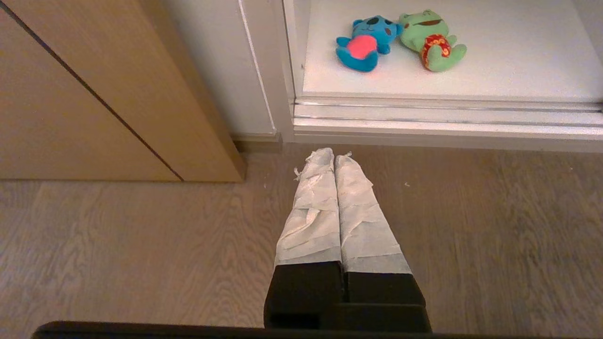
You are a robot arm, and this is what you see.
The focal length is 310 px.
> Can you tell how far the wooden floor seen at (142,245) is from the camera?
about 77cm
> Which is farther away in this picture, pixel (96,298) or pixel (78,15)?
pixel (96,298)
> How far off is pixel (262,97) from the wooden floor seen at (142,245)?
about 48cm
